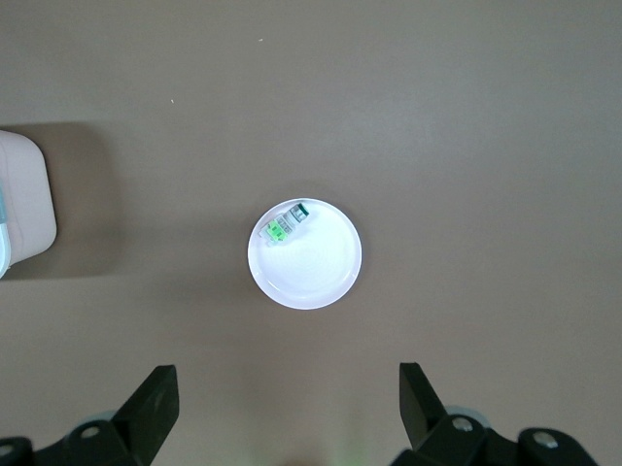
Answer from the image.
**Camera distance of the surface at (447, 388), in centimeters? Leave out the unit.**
66.1

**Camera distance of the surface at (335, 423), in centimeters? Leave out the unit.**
68.0

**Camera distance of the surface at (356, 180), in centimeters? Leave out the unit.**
60.3

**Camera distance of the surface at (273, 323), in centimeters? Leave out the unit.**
65.1

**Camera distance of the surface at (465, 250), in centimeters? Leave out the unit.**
61.7

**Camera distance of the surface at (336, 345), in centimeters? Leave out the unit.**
65.4

